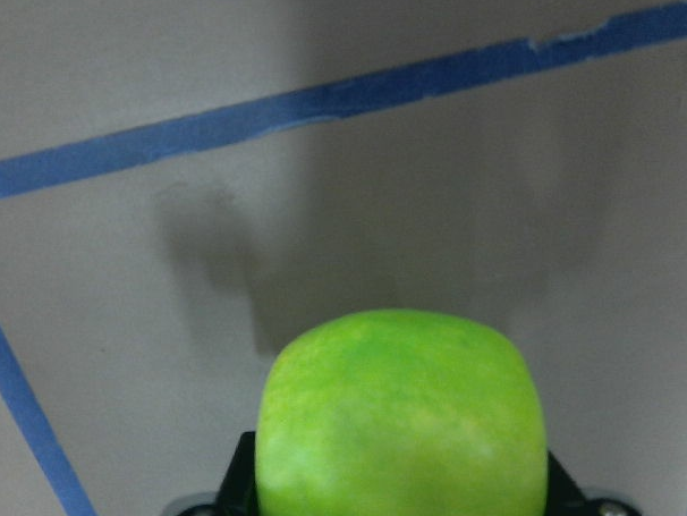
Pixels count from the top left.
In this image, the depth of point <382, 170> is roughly 16.6 cm.
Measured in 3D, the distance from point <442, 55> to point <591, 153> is 5.9 cm.
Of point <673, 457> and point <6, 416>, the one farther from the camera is point <673, 457>.
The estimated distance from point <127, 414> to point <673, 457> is 22.2 cm.
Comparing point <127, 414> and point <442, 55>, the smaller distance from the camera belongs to point <442, 55>.
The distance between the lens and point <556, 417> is 20.7 cm.
